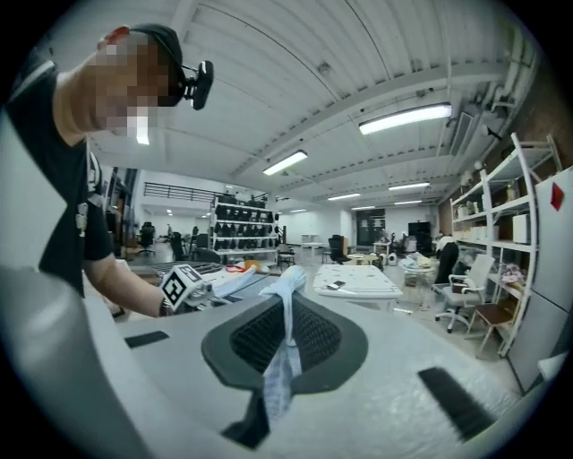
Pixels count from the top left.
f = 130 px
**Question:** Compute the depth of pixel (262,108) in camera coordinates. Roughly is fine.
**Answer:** Depth: 160 cm.

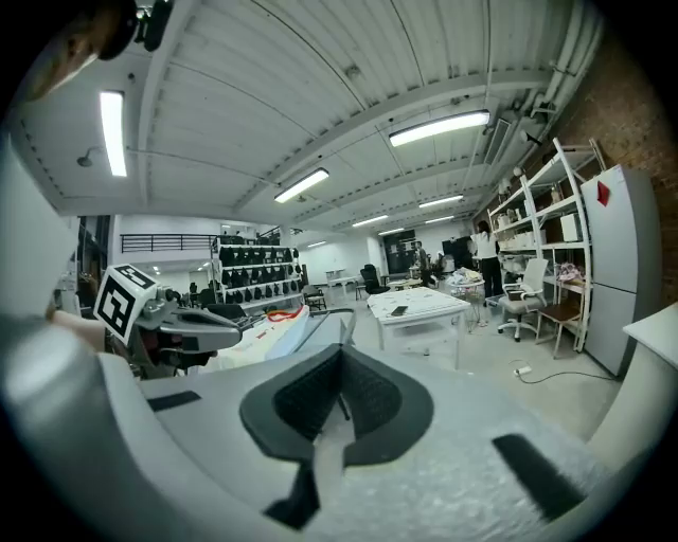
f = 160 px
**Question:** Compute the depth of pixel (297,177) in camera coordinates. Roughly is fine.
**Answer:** Depth: 265 cm.

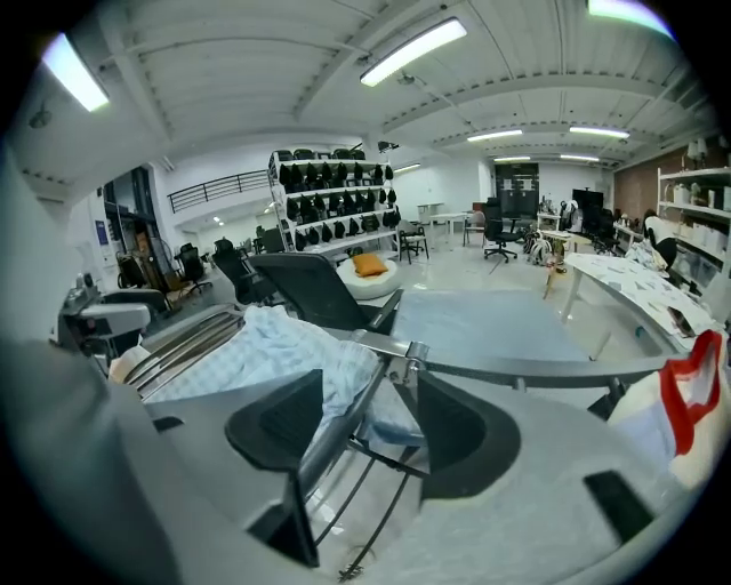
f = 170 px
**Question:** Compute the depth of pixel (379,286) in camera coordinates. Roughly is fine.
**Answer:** Depth: 218 cm.

